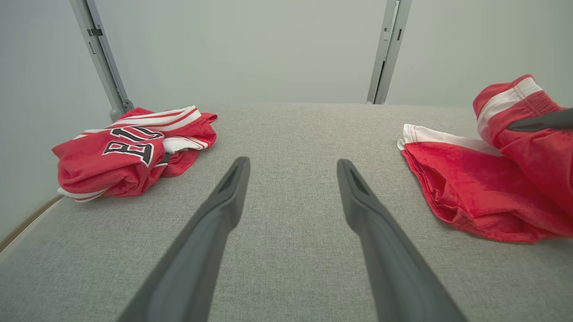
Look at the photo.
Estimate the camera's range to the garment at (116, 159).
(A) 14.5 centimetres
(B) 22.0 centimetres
(B) 22.0 centimetres
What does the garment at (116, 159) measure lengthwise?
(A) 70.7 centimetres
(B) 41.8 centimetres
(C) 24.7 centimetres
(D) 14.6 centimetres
(C) 24.7 centimetres
